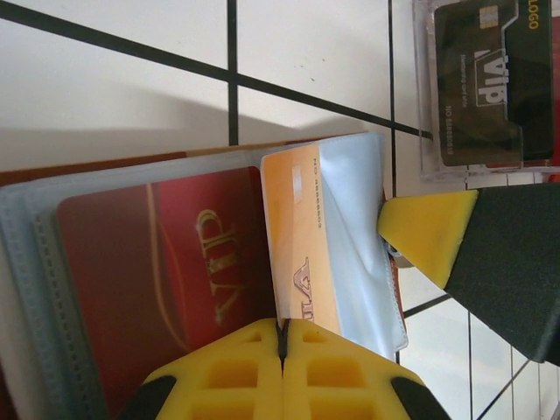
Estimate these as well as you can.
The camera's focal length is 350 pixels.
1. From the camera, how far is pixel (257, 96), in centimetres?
11.9
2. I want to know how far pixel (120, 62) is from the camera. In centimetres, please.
8.9
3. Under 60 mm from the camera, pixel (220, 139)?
No.
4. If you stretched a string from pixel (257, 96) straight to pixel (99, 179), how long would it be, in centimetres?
6.7
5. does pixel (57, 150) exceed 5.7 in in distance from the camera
No.
